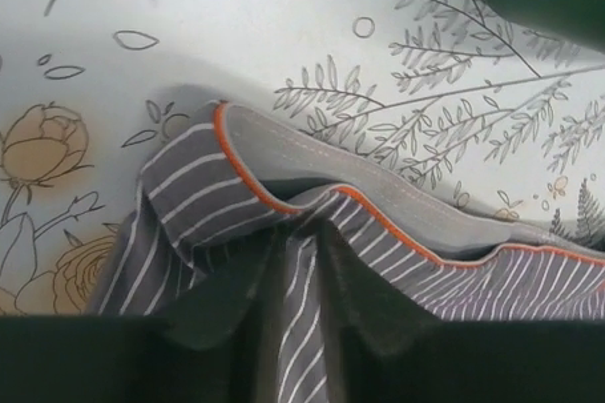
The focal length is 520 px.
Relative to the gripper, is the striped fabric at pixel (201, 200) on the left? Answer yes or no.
yes
